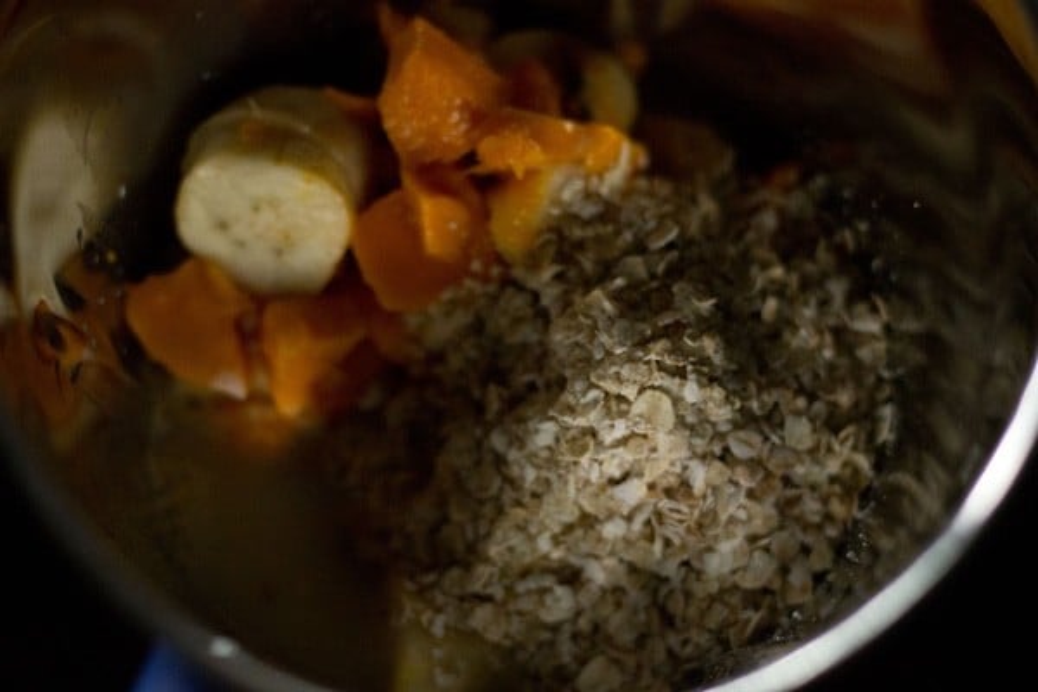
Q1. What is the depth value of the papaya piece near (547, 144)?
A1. 38 cm

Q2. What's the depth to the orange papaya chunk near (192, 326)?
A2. 39 cm

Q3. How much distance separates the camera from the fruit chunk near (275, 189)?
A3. 38 cm

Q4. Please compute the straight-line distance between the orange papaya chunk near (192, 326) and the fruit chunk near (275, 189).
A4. 3 cm

